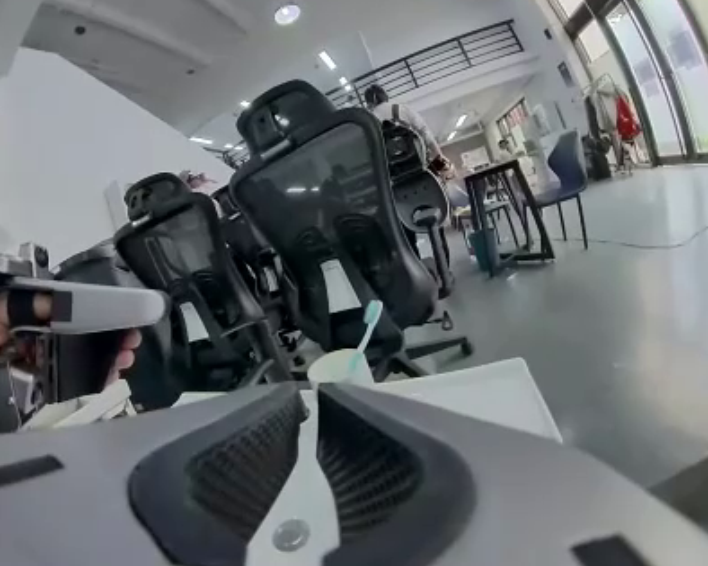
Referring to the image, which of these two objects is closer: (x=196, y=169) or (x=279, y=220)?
(x=279, y=220)

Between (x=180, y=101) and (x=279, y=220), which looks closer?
(x=279, y=220)

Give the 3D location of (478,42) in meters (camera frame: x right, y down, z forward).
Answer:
(2.724, -4.665, 4.098)

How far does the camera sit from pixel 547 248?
171.2 centimetres

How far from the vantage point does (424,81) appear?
462.0 centimetres

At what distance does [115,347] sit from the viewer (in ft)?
0.50

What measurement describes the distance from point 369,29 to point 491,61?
2.53m

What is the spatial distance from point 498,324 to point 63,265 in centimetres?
211.6

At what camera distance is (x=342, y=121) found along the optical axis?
2.003 feet

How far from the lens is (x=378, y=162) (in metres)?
0.66

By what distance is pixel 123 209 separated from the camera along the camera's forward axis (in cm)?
196.9

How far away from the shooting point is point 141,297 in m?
0.14

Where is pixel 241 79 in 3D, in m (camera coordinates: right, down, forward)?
(-2.315, -4.433, 4.593)

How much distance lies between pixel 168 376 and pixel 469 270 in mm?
2205

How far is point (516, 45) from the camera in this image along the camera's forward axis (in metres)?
3.84

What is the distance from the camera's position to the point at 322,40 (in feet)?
14.17

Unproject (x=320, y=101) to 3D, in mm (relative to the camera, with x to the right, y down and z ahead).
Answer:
(-76, -487, 631)

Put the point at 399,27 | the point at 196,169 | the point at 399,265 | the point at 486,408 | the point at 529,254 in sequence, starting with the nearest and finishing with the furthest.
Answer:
the point at 486,408, the point at 399,265, the point at 529,254, the point at 196,169, the point at 399,27

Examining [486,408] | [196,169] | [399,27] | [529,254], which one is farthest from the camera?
[399,27]

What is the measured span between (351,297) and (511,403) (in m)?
0.53

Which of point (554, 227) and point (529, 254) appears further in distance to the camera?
point (554, 227)

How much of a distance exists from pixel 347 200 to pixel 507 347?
95.8cm

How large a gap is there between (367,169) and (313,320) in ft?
1.65
